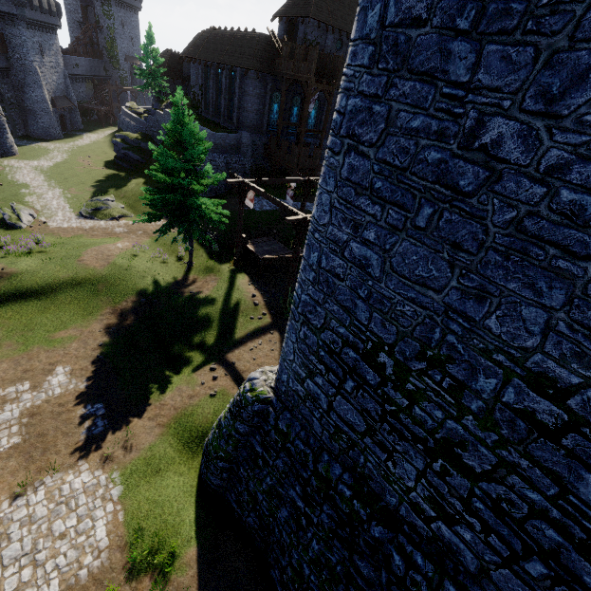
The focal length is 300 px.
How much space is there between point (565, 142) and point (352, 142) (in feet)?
8.63

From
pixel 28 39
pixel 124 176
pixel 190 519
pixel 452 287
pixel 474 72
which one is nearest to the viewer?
pixel 474 72

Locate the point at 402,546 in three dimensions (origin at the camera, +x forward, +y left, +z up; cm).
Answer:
(573, -200, -470)

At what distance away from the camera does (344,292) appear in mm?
5620

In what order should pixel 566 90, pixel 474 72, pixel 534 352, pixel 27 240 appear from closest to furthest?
pixel 566 90 < pixel 474 72 < pixel 534 352 < pixel 27 240

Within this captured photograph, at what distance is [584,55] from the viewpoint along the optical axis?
2691mm

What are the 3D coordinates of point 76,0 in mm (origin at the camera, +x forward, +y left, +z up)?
(57807, 42264, 56902)

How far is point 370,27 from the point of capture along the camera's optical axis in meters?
4.05

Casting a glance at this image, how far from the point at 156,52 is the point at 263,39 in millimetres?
19295

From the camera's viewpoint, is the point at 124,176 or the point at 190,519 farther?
the point at 124,176

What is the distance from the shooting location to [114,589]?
8.34 meters

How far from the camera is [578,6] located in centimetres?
265

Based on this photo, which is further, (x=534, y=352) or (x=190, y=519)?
(x=190, y=519)

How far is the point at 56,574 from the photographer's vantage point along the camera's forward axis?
28.1 feet

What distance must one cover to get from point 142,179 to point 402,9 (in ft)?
128

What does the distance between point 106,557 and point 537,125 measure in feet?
45.3

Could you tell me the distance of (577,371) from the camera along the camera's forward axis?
3303 mm

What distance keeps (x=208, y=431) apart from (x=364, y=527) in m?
8.52

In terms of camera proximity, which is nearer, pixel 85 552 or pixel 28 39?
pixel 85 552

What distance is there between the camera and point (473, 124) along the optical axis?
11.3 feet

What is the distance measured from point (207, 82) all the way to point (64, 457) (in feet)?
138

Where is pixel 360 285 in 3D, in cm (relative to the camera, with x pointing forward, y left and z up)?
(529, -114, 18)

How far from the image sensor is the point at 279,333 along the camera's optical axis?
18.4 m
